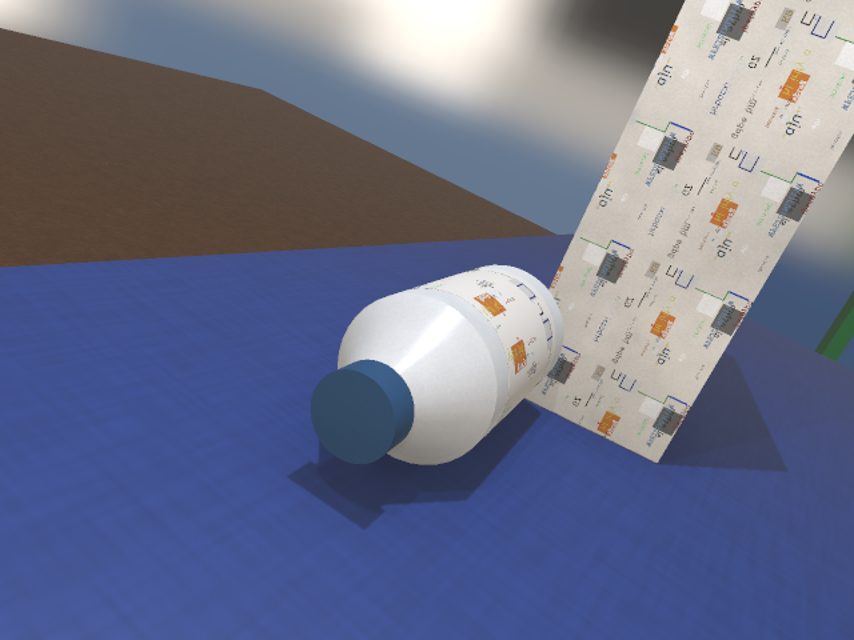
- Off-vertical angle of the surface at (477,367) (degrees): 34°
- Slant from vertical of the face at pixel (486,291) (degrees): 87°
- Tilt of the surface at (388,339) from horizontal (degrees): 40°
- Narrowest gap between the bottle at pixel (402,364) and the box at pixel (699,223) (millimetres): 13 millimetres
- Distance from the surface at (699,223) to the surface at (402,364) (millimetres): 167 millimetres
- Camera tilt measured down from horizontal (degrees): 20°
